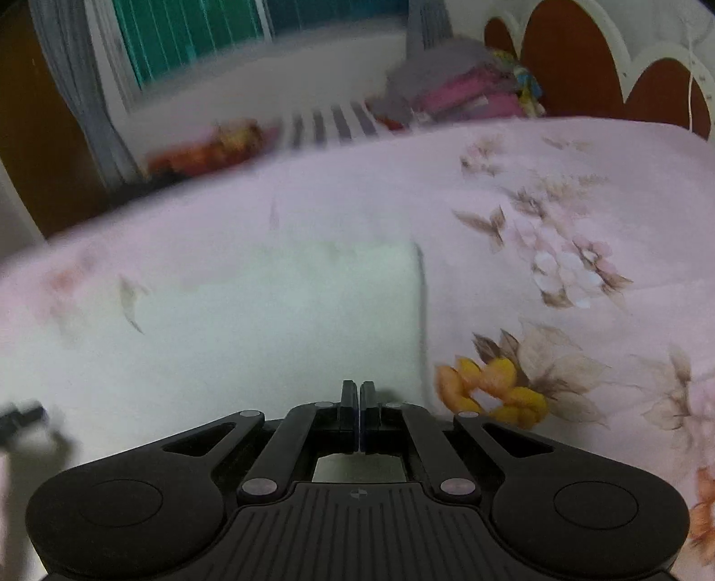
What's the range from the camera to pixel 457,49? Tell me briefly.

The distance between the lens and pixel 457,49 is 110.4 centimeters.

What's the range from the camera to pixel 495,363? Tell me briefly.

The distance between the lens and pixel 495,363 is 17.7 centimeters.

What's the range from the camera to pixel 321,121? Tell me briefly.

The distance between the lens and pixel 321,121 is 139.8 centimeters.

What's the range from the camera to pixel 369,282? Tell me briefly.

The distance between the lens and pixel 369,282 is 23.4 centimeters.

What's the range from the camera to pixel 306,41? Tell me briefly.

The distance between the lens and pixel 306,41 is 134.0 centimeters.

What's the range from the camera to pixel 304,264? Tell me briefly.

The distance between the lens and pixel 304,264 is 25.9 centimeters.

